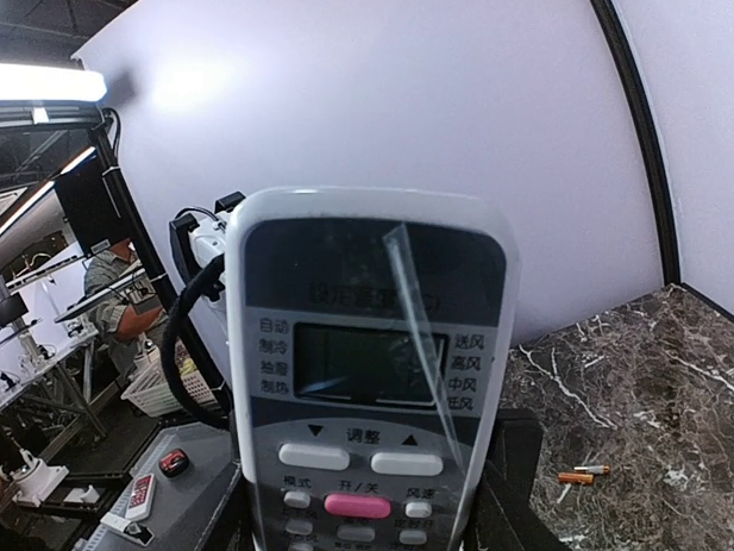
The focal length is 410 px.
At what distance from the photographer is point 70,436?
264.9 cm

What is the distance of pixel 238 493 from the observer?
0.078 metres

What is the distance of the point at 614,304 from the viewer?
28.49 inches

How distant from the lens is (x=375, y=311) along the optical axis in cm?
7.0

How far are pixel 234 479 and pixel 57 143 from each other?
4.989 metres

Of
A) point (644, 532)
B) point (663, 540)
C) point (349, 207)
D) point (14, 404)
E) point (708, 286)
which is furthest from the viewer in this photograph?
point (14, 404)

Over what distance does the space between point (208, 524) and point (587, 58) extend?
80.5cm

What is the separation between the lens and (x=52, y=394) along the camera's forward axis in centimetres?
264.9

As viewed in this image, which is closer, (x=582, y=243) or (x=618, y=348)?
(x=618, y=348)

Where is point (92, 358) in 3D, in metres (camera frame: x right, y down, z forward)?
(-2.515, 0.767, 3.104)

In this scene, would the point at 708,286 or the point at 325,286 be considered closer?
the point at 325,286

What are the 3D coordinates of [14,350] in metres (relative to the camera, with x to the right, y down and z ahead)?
(-2.736, 0.588, 2.312)

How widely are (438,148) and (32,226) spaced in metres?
6.252

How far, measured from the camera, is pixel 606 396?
49.6cm

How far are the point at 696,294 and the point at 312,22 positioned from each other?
866mm

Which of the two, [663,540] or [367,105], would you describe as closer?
[663,540]

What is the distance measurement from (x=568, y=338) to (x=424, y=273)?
0.703 metres

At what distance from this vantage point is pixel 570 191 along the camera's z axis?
0.671m

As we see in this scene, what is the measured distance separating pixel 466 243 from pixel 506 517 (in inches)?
2.06

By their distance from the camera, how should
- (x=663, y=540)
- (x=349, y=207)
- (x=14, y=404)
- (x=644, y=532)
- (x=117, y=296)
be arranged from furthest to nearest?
(x=14, y=404), (x=117, y=296), (x=644, y=532), (x=663, y=540), (x=349, y=207)

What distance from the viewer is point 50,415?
8.628ft

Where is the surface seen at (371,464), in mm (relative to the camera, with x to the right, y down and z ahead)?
(1, 38, 77)

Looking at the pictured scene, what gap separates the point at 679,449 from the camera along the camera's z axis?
352 millimetres
